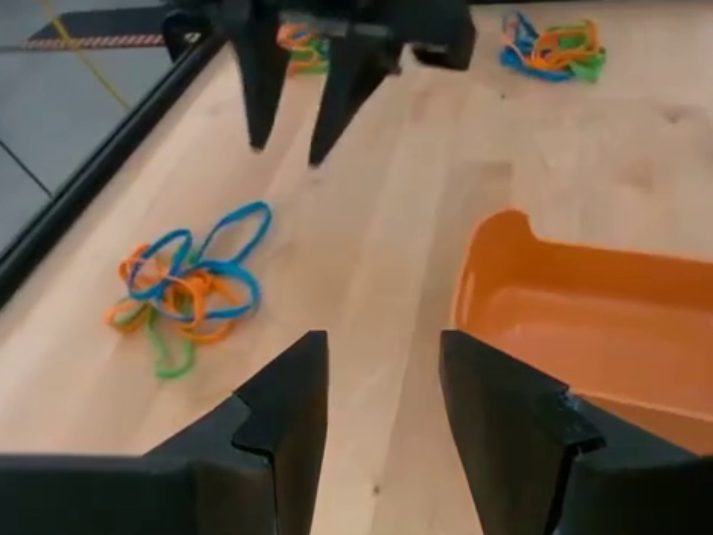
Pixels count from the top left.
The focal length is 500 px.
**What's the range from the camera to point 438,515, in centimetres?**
Estimated at 22 cm.

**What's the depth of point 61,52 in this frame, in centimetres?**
The depth is 301 cm.

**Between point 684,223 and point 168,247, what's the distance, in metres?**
Close to 0.35 m.

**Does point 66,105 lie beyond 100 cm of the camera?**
yes

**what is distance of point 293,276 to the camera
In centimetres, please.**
It's roughly 33 cm from the lens.

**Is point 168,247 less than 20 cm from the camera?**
no

